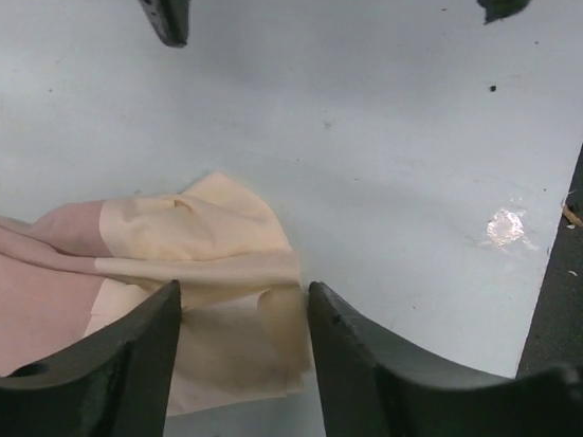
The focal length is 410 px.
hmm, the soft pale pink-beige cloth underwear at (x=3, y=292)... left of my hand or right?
Easy: left.
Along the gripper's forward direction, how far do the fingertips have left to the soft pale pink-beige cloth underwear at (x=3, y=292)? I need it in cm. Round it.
I'd say 1 centimetre.
